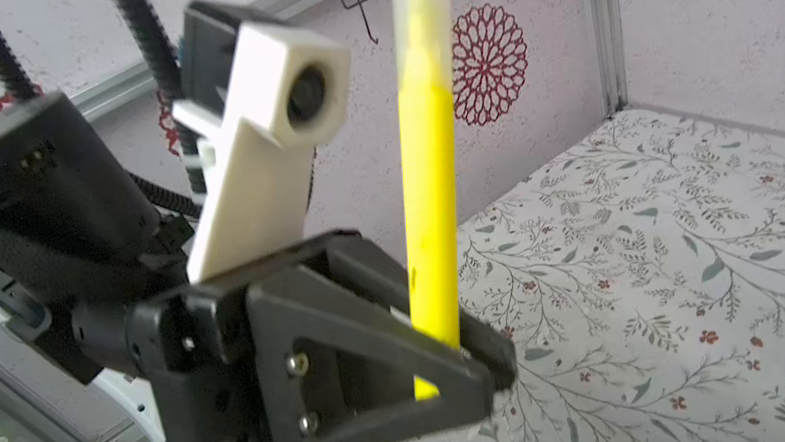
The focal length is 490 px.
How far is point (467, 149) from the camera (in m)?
0.825
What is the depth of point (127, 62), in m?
0.559
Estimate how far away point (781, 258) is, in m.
0.514
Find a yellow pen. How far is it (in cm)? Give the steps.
Pixel: (430, 203)
Opposite edges: (400, 136), (454, 135)
Apparent size = sqrt((454 - 400)^2 + (136 - 135)^2) = 54 px
Actual size: about 1.4 cm
Depth = focal length * actual size / apparent size = 490 * 1.4 / 54 = 12.7 cm
